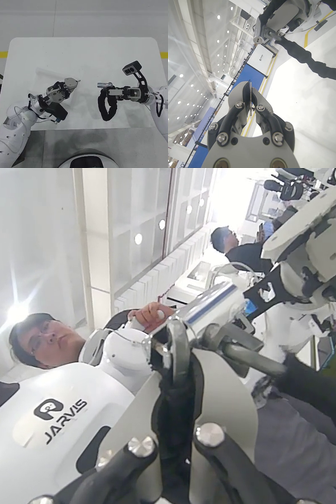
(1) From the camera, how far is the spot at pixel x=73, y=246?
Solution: 4.75 meters
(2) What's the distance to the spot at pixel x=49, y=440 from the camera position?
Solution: 0.30 meters
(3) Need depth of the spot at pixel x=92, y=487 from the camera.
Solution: 0.07 meters
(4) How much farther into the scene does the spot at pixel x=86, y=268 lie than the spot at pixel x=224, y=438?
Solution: 5.01 meters
